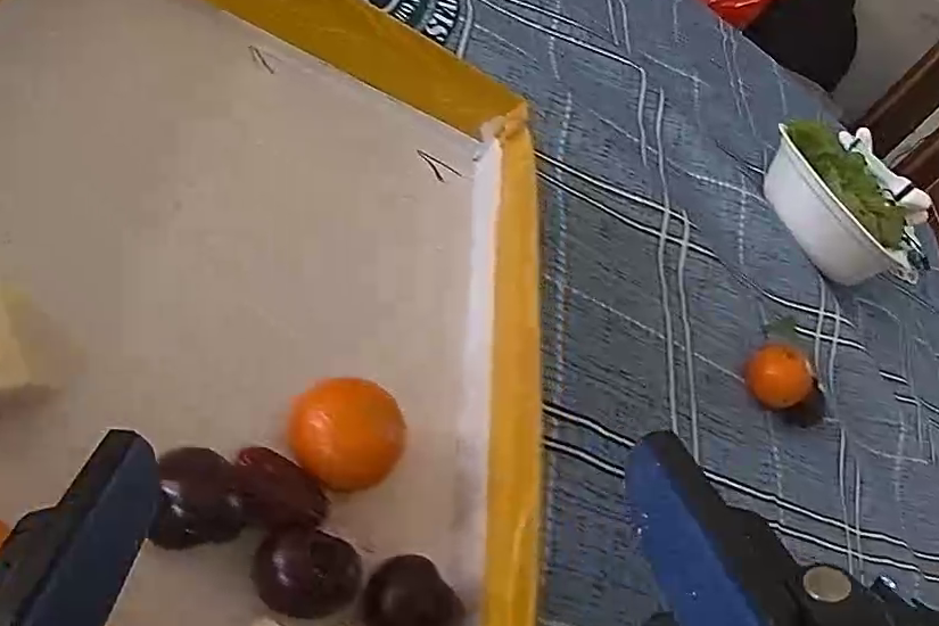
Would the plum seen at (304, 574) have to move leftward in the picture to reach its centre?
Options: no | yes
Answer: no
If the photo is cropped starting at the upper edge, would the orange seen at (348, 429) be removed before the plum?
Options: yes | no
Answer: yes
If the image were flipped top to bottom before planning, on which side, right or left, would the plum appear?
Options: right | left
Answer: left
For the yellow-rimmed tray seen at (285, 194) to come early in a sideways sweep across the picture, which side should the sweep start on, left or right?
Options: left | right
Answer: left
